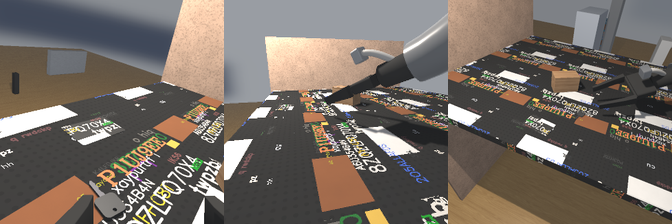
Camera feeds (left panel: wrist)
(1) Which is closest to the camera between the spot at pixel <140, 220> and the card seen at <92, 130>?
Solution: Going with the spot at pixel <140, 220>.
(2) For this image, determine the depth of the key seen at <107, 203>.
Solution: Approximately 7.6 inches.
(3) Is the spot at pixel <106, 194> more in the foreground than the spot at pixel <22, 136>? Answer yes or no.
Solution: yes
